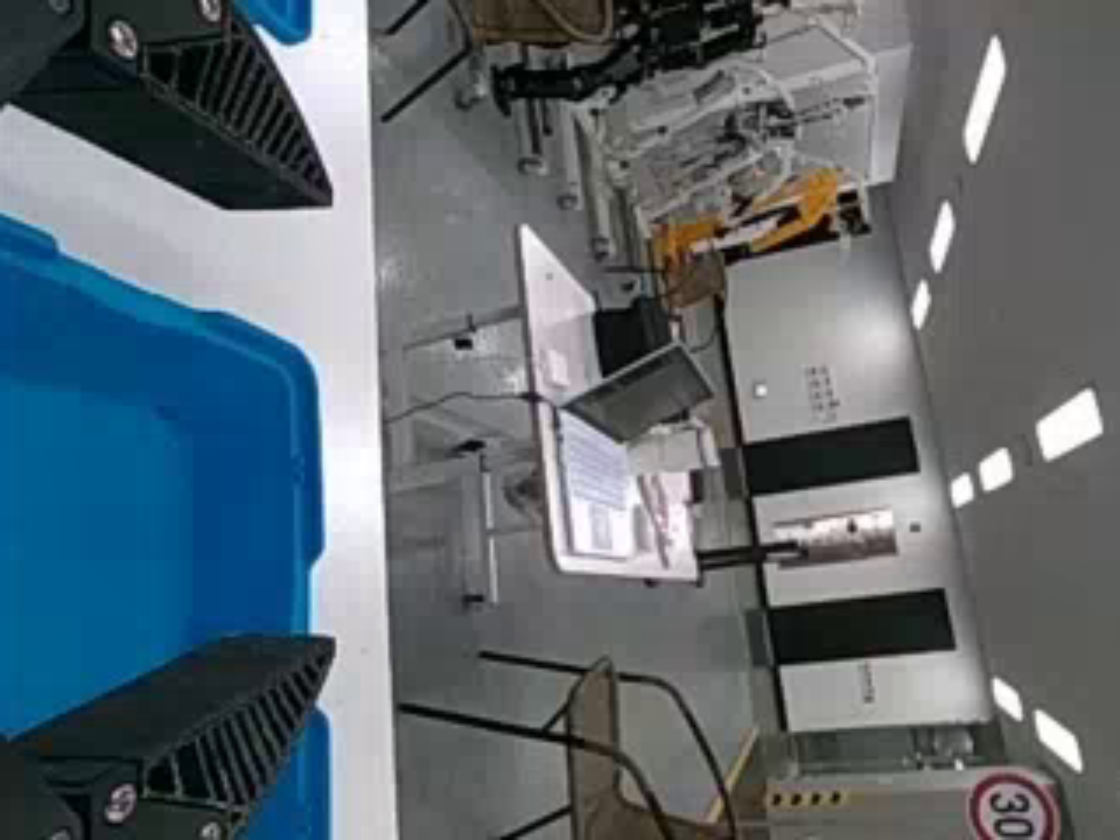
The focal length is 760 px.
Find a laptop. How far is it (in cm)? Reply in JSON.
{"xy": [652, 390], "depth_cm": 137.6}
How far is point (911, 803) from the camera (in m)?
7.025
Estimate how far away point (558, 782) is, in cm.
279.4
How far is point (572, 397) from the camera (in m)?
1.357
